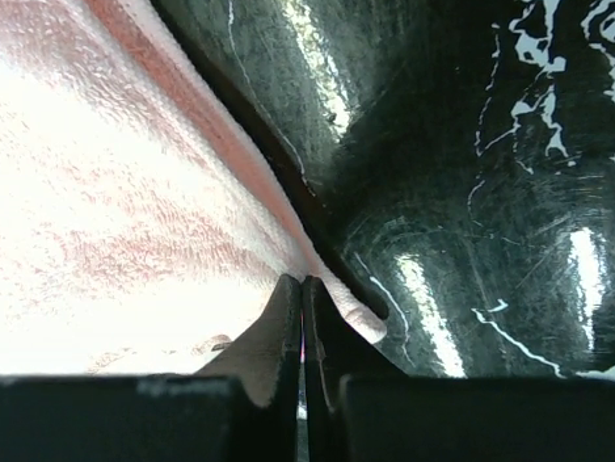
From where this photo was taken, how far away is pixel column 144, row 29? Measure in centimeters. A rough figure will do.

~12 centimetres

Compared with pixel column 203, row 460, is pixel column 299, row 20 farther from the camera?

yep

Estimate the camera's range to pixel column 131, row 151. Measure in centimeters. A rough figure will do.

~14 centimetres

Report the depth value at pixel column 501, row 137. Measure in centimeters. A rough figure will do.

~12 centimetres

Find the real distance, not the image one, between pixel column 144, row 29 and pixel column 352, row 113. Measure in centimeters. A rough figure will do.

~5 centimetres

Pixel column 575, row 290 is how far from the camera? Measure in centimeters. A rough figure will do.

~14 centimetres

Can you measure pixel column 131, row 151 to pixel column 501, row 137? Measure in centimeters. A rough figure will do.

~9 centimetres

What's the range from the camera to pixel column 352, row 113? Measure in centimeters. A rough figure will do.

~12 centimetres

